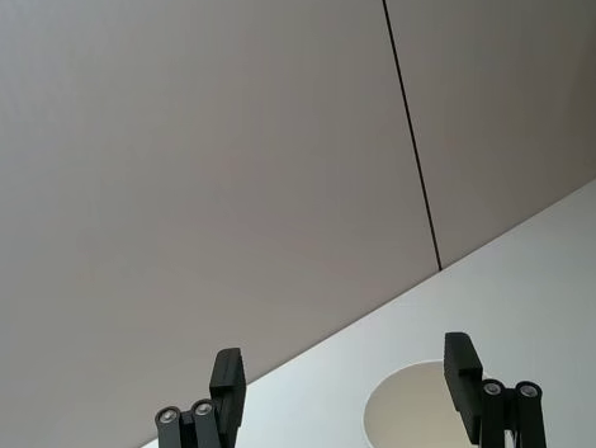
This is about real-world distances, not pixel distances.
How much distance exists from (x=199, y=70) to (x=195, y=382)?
332 millimetres

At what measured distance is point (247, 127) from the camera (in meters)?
0.503

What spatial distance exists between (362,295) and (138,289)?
270mm

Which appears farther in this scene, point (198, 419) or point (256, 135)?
point (256, 135)

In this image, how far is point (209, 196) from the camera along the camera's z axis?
19.92 inches

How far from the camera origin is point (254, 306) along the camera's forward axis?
566mm

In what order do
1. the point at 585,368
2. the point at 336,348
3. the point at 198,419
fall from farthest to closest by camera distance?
the point at 336,348 > the point at 585,368 > the point at 198,419

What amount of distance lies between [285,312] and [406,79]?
1.003 ft

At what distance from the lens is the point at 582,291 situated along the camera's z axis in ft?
1.734

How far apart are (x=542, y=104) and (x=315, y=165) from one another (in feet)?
1.193

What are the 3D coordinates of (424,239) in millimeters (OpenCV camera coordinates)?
(166, 20, 650)

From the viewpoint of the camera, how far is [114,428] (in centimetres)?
53.4

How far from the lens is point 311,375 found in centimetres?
54.1

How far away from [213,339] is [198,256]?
0.324 ft

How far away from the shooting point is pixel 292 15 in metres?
0.490

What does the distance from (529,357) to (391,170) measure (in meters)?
0.253

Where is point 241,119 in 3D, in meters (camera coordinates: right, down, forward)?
(-0.056, -0.104, 0.497)

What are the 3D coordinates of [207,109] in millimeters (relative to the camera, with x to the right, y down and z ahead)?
(-87, -110, 480)

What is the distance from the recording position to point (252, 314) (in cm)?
56.8

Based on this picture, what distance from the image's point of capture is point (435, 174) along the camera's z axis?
2.056 feet

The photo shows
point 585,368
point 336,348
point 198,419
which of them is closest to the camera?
point 198,419

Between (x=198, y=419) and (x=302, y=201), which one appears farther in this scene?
(x=302, y=201)

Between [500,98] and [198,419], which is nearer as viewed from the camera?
[198,419]
